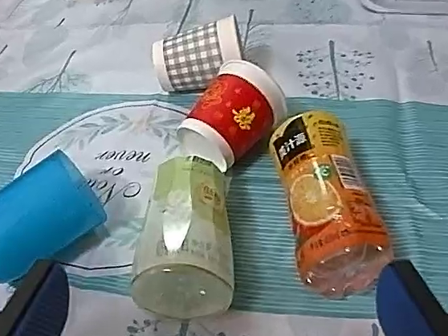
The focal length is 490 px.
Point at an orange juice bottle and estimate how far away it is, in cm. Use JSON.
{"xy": [343, 242], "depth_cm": 28.3}
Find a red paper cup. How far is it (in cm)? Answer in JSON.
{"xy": [236, 112], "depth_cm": 39.2}
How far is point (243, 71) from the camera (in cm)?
40.9
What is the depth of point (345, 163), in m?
0.334
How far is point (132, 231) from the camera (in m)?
0.380
